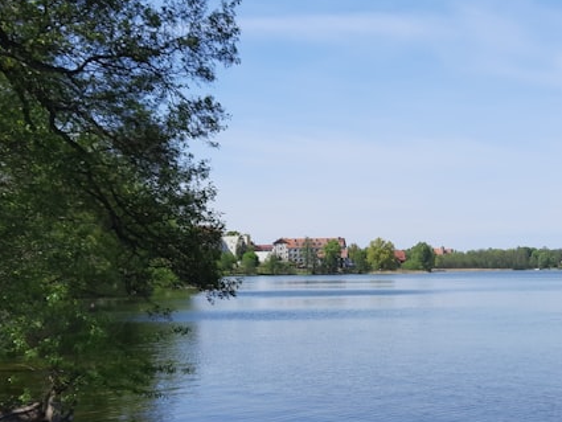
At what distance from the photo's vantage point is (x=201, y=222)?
16.7 metres

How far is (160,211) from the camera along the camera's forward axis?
16263 millimetres

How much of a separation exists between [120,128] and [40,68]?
1663mm

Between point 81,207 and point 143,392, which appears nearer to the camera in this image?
point 81,207

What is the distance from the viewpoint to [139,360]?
16.8 metres

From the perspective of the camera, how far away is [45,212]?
14.7 metres

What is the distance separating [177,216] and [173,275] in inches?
44.3

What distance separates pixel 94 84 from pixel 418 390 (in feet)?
46.8

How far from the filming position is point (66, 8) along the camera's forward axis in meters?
14.7

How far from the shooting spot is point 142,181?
16.1 meters

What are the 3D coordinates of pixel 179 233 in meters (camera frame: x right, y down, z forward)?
(-1.88, 0.44, 16.21)

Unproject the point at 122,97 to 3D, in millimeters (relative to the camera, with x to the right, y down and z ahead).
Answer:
(-2758, -1966, 15455)

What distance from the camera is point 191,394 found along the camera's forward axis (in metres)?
24.5

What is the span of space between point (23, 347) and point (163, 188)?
398cm

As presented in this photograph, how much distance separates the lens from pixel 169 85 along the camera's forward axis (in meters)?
15.8

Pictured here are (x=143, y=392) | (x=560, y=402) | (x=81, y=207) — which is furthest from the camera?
(x=560, y=402)

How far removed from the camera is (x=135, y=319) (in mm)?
51462

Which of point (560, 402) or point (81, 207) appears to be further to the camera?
point (560, 402)

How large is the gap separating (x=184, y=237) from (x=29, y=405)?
532 centimetres

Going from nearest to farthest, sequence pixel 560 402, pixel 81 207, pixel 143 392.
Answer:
pixel 81 207, pixel 143 392, pixel 560 402

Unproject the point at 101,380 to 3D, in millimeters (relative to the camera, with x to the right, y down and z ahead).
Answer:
(-3245, 3084, 15668)

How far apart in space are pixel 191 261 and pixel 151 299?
3.39 feet
